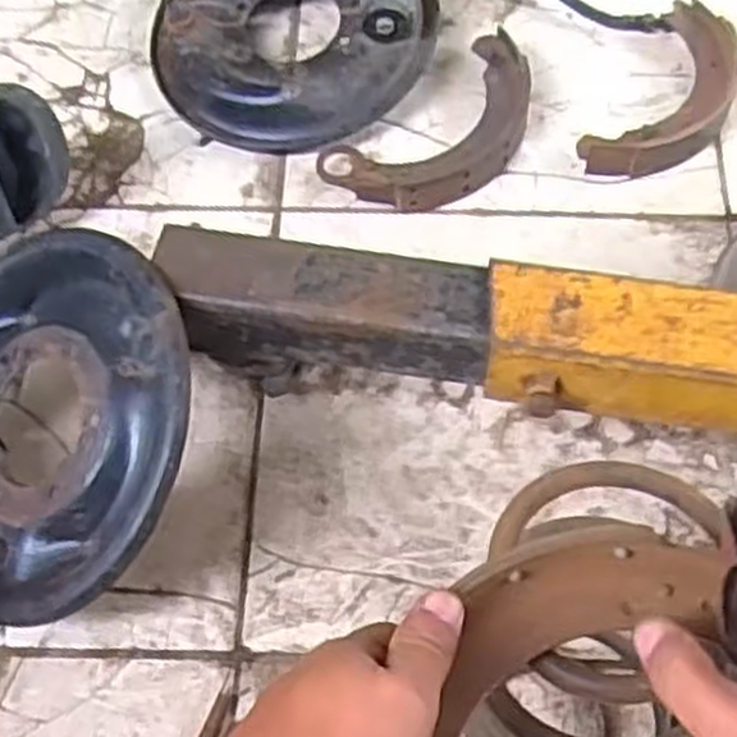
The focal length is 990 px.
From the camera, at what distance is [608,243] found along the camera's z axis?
0.872 m

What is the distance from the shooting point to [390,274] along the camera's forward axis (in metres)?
0.666

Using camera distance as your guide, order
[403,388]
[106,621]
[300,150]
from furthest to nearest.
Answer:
[300,150], [403,388], [106,621]

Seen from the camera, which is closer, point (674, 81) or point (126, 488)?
point (126, 488)

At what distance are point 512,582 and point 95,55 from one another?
781 mm

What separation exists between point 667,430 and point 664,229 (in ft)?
0.632

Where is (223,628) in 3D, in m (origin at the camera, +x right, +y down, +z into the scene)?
(-0.106, 0.191, 0.718)

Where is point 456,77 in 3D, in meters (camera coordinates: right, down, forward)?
(0.084, -0.274, 0.958)

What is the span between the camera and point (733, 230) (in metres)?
0.878

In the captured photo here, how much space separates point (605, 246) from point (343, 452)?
30.0cm

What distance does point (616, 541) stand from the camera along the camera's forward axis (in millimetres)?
402

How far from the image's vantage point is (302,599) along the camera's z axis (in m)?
0.729

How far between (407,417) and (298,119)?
0.305 m

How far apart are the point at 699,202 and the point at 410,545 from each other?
0.407m

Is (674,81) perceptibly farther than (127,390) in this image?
Yes

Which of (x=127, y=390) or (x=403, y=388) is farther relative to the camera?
(x=403, y=388)

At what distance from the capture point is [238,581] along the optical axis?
731mm

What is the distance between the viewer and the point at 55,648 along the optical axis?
2.341 feet

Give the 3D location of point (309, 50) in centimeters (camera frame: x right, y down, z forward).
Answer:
(-5.6, -30.4, 98.2)

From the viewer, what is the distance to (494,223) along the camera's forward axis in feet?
2.899

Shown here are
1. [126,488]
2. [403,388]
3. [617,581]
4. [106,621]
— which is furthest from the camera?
[403,388]

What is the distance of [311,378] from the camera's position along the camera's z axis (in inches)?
31.55
